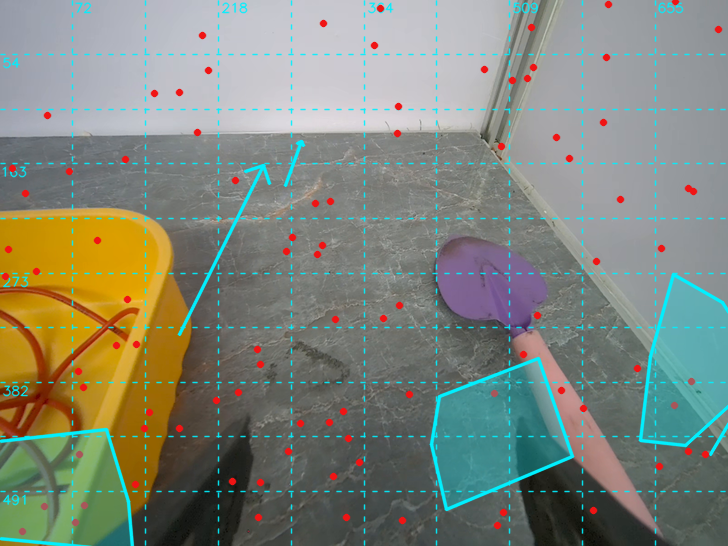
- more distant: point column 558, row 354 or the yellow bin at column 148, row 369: point column 558, row 354
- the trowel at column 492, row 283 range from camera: 20.4 centimetres
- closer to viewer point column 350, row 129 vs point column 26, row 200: point column 26, row 200
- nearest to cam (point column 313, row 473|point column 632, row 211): point column 313, row 473
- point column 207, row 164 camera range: 33.1 centimetres
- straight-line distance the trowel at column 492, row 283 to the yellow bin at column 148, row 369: 19.4 centimetres
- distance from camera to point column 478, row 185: 32.5 centimetres
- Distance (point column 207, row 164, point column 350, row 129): 19.5 centimetres
